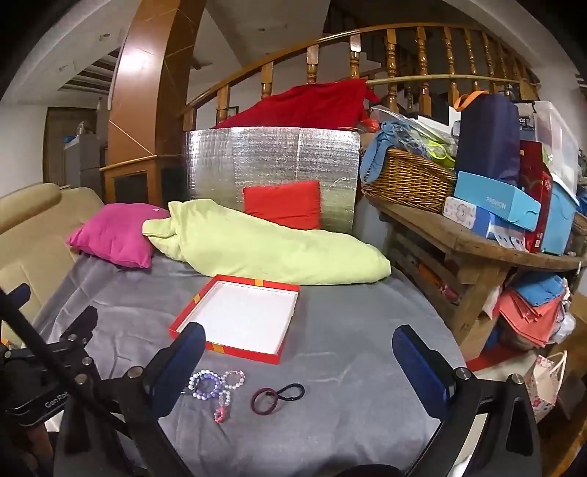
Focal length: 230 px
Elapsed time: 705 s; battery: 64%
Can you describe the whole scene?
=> The view is of an indoor room with a large grey-covered surface in the middle, holding a red-edged white tray, a pale green cover, cushions and some bracelets or beads. On the right, a rustic wooden table is piled with boxes, bags and a basket. Behind them are a shiny silver panel and a curved wooden railing, and black gripper parts show at the bottom and left edges.
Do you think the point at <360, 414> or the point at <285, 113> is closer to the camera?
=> Of the point at <285, 113> and the point at <360, 414>, the one nearer the lens is the point at <360, 414>.
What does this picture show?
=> A robot's gripper is over a grey-covered surface holding a shallow tray, beaded jewellery and cushions, with a cluttered wooden table to the right.
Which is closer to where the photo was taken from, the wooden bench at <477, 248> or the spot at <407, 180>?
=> The nearer to the camera, of the wooden bench at <477, 248> and the spot at <407, 180>, is the wooden bench.
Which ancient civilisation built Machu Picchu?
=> Machu Picchu was built by the Inca.
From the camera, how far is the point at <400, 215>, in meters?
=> The distance from the camera to the point at <400, 215> comes out to 0.780m.
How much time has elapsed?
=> 705 s
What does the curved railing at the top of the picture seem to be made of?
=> Varnished wood
